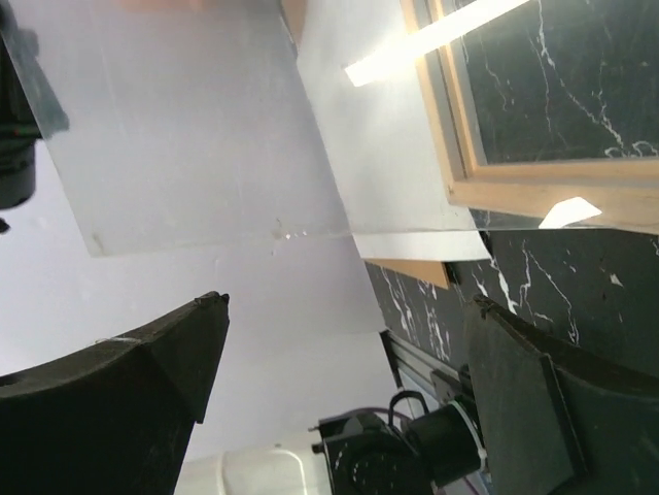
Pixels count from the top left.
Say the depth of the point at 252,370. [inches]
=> About 26.2 inches
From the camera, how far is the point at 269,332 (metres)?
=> About 0.670 metres
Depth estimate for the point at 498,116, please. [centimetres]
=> About 22.3 centimetres
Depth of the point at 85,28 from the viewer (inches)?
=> About 8.9 inches
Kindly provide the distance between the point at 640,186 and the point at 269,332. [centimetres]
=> About 58.0 centimetres
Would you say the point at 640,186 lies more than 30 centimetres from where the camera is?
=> No
